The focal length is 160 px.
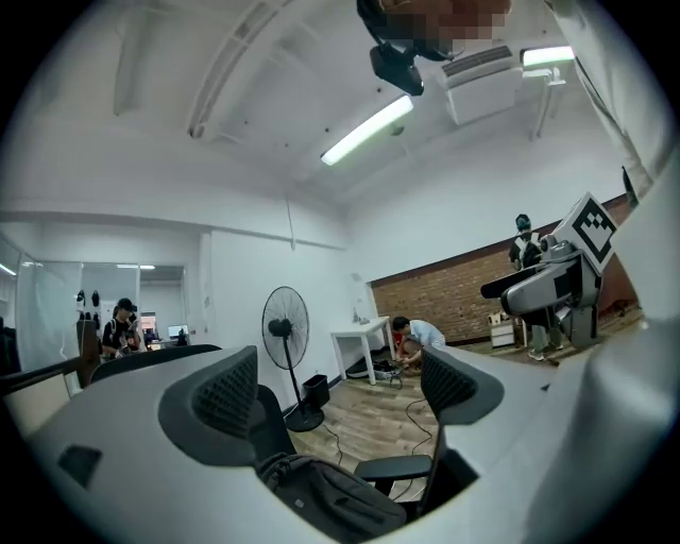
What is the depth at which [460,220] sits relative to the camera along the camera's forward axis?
208.1cm

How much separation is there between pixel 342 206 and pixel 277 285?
7.593 feet

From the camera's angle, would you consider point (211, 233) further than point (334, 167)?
No

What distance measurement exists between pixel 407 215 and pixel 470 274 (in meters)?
1.402

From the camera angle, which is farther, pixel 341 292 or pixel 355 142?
pixel 341 292

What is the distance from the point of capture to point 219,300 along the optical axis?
1.288m

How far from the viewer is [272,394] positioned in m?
0.385

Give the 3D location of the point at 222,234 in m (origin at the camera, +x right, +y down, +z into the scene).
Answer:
(-1.256, -0.387, 1.437)

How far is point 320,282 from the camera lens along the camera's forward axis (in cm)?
235.8

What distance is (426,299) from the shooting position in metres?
2.511

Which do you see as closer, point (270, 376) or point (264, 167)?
point (270, 376)

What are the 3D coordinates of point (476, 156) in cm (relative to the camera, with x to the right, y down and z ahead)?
(212.2, -182.2, 178.7)

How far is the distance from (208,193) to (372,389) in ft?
9.752

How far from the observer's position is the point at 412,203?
8.201 ft

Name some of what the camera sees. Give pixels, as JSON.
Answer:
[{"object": "backpack", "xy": [330, 494]}]

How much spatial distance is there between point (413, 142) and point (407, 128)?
0.303 metres

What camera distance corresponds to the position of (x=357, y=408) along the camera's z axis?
1.398 metres

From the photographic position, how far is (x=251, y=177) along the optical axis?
5.974 feet
